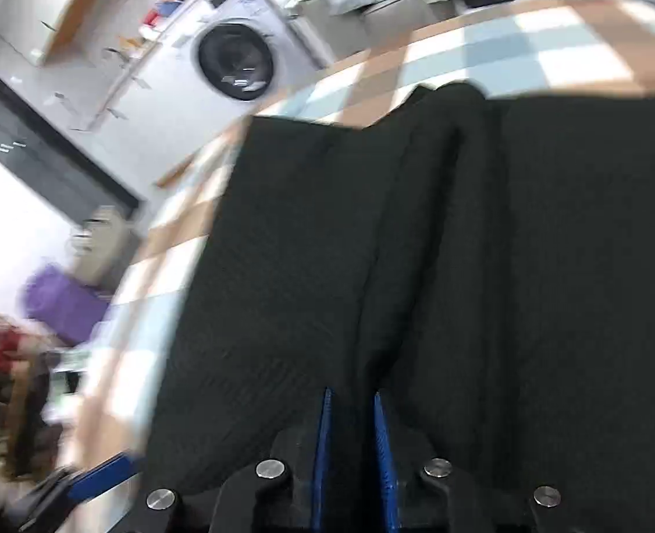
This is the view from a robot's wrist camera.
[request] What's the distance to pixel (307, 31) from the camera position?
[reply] 1.583 m
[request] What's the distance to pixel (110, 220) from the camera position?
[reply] 1.564 m
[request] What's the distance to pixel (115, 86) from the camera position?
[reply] 2.511 m
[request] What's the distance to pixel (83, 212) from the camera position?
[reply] 3.120 m
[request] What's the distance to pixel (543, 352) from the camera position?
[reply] 0.131 m
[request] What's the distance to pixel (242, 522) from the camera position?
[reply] 0.057 m
